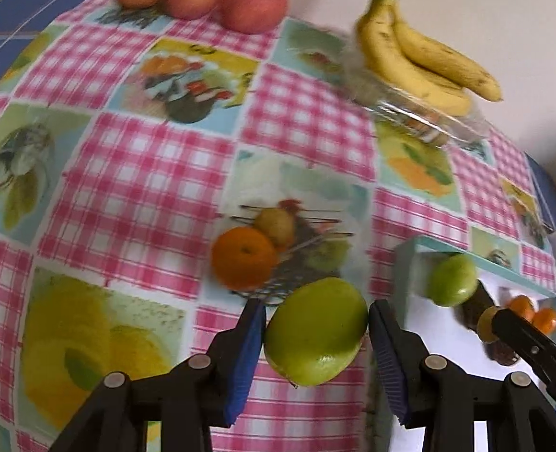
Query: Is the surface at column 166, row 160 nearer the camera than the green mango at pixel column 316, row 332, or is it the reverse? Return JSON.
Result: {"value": "green mango at pixel column 316, row 332"}
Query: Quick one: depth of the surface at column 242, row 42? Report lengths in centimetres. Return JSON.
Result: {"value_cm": 28.4}
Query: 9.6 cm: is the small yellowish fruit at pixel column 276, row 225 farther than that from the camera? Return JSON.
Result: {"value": true}
